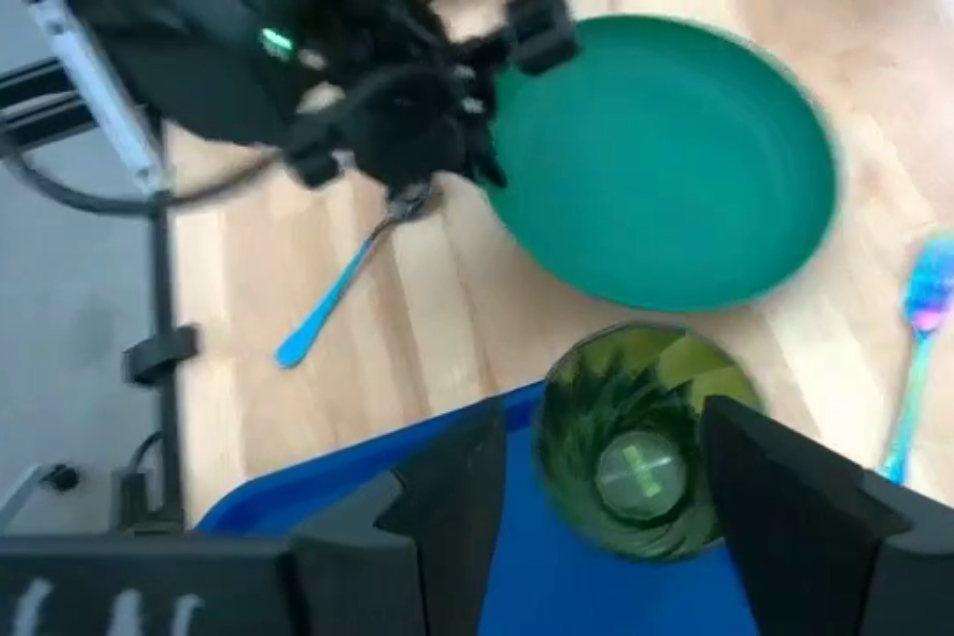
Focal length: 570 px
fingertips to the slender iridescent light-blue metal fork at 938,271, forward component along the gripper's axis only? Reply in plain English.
Something like 10.3 inches.
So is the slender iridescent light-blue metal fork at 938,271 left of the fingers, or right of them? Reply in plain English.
Right!
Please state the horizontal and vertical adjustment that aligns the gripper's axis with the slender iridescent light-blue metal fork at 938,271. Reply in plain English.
Go 9.6 inches to the right and 1.7 inches down.
